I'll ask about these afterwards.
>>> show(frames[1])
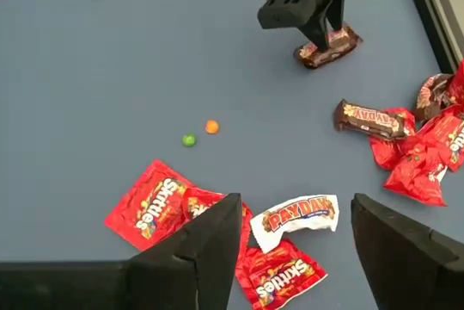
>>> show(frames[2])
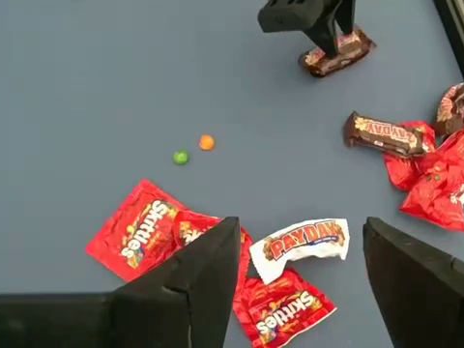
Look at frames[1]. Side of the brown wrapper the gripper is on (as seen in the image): left
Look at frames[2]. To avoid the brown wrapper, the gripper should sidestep left.
